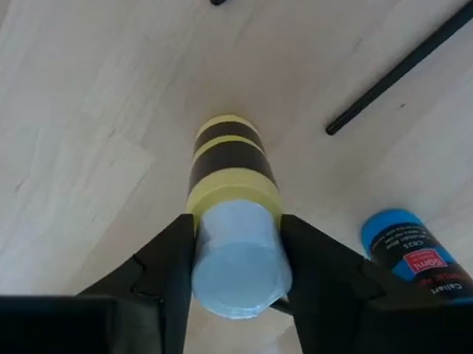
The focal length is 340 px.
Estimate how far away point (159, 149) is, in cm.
18.2
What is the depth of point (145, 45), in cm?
15.9
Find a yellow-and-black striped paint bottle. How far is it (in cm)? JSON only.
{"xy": [241, 278], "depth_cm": 8.9}
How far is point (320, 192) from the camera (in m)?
0.19
